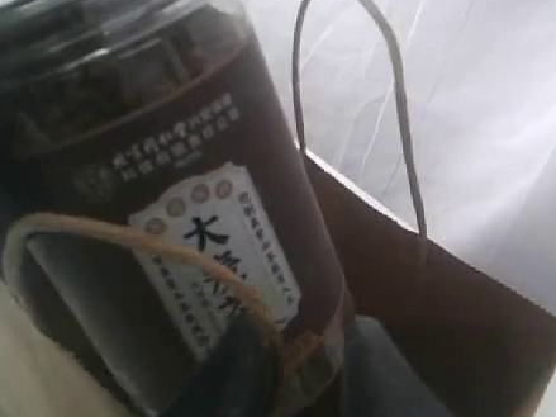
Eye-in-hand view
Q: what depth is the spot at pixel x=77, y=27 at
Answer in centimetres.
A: Approximately 11.9 cm.
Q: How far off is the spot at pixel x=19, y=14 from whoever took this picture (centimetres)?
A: Approximately 11.7 cm.
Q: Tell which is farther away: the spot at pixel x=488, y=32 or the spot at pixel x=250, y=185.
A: The spot at pixel x=488, y=32.
